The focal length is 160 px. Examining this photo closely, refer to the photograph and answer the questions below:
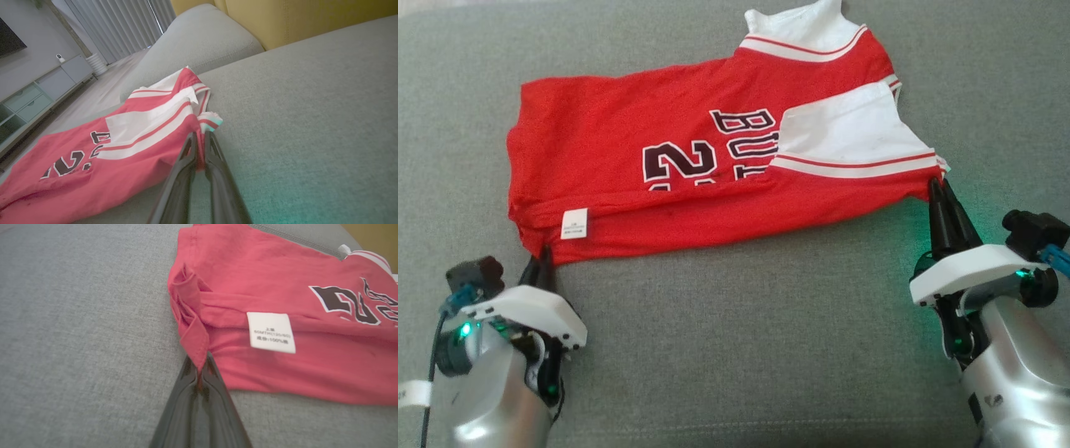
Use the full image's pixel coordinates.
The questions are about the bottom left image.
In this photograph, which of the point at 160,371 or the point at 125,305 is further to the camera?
the point at 125,305

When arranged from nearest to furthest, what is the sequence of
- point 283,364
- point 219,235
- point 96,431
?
point 96,431 < point 283,364 < point 219,235

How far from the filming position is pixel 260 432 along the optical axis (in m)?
0.082

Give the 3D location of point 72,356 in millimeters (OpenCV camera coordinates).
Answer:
(-72, 11, 85)

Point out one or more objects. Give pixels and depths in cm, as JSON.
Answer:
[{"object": "red hem", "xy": [195, 342], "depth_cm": 9.0}]

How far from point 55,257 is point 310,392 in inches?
8.80

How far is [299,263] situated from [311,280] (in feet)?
0.126

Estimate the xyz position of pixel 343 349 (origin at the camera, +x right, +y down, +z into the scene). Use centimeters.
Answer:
(10.9, 1.0, 11.2)

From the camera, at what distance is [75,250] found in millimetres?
137

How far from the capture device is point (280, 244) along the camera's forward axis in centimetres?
19.8

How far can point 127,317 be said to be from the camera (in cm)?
10.4

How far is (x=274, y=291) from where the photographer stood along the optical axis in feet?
0.466

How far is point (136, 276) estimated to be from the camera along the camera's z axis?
0.128m

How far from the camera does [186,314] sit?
0.099 m

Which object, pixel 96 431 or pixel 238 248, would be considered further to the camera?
pixel 238 248

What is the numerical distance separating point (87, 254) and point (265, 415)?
187 millimetres

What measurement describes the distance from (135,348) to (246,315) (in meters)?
0.074

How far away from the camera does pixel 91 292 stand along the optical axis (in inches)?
4.38
